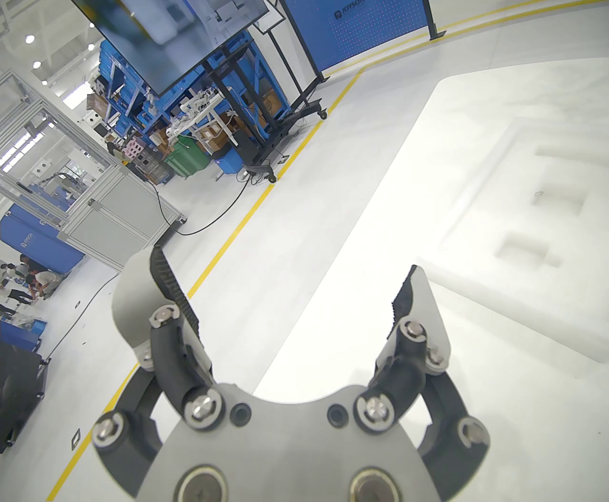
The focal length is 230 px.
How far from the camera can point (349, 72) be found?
9.552ft

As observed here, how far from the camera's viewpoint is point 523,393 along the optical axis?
0.197m

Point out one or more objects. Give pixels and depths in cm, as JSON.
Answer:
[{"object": "foam tray", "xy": [523, 214], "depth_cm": 26.1}]

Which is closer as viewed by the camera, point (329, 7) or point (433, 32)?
point (433, 32)

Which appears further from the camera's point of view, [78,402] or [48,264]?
[48,264]

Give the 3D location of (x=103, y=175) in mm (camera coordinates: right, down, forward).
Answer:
(-1954, -827, 2274)

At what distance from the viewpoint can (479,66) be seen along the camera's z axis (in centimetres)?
153.9

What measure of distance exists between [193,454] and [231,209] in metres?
2.422

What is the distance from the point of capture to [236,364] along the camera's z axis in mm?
1185

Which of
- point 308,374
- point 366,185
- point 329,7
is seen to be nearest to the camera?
point 308,374

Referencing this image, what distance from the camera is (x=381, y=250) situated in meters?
0.369

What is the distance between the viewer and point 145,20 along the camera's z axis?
4.695 ft

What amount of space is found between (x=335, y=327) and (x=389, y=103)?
2.252m

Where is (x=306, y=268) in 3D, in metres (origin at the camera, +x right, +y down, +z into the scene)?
(0.088, 0.079, 1.310)

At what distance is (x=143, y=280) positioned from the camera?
8.5 cm

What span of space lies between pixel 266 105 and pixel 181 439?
3.396 meters

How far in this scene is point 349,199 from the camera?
1466mm

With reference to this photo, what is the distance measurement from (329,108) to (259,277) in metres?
2.209
